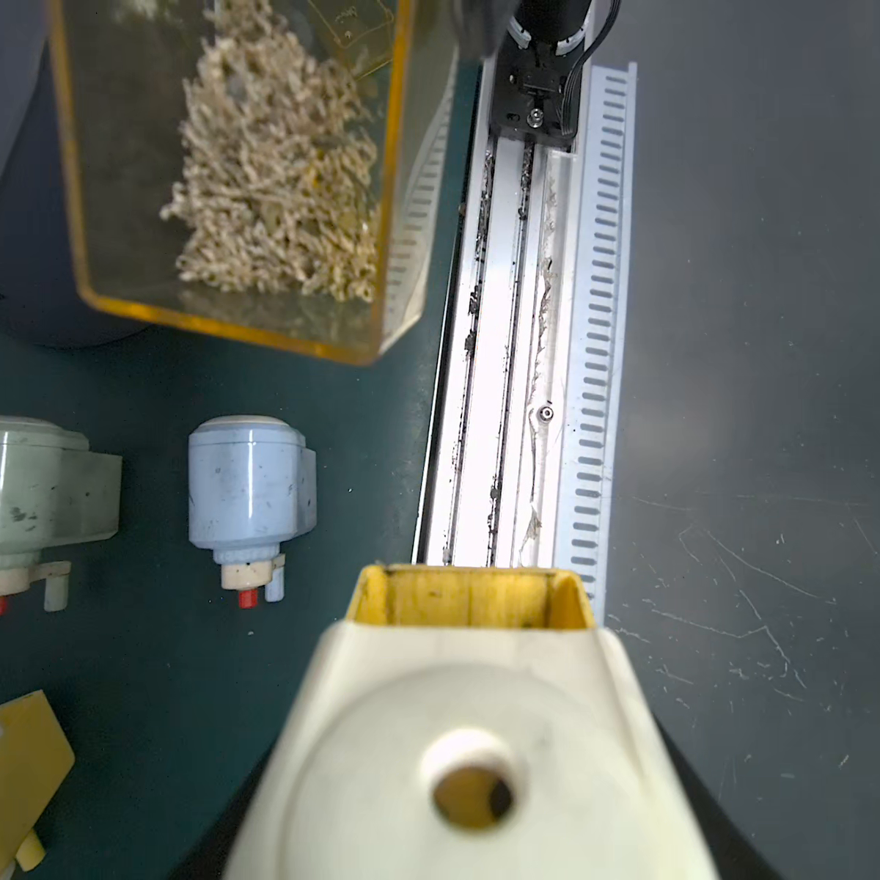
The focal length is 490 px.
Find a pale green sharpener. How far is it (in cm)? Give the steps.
Position in the image: (12, 493)
Edges: (16, 594), (27, 418)
Span in pixels = √((27 − 16)² + (594 − 418)²) = 176 px
Real span ≈ 8.4 cm
Distance from the camera = focal length × real span ÷ span in pixels = 490 × 8.4 ÷ 176 = 23.4 cm
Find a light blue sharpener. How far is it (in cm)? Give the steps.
Position in the image: (250, 487)
Edges: (252, 416), (252, 606)
Span in pixels = 606 − 416 = 190 px
Real span ≈ 9.6 cm
Distance from the camera = focal length × real span ÷ span in pixels = 490 × 9.6 ÷ 190 = 24.8 cm
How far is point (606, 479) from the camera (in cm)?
35.6
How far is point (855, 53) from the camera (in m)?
0.434
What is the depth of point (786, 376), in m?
0.381
